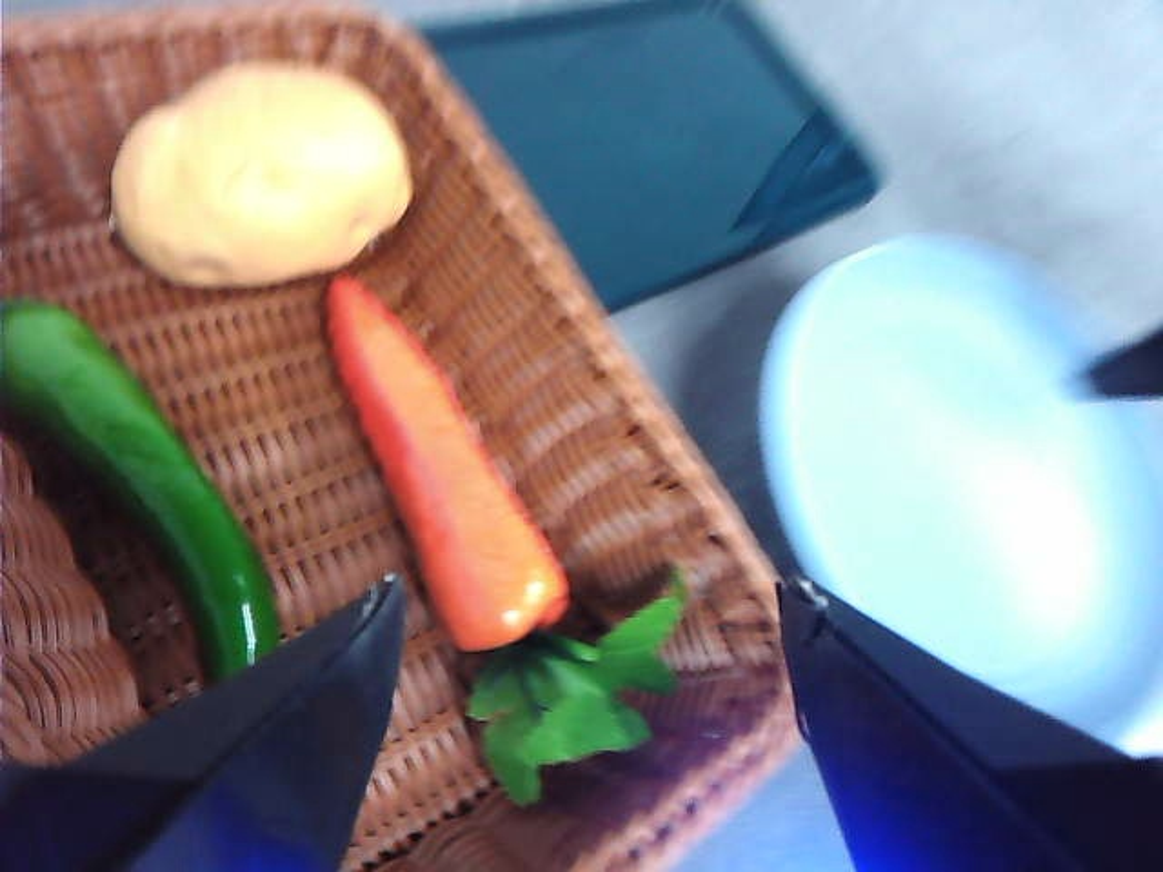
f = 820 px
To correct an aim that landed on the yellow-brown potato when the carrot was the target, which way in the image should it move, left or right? right
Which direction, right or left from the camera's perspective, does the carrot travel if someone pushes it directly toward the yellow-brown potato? left
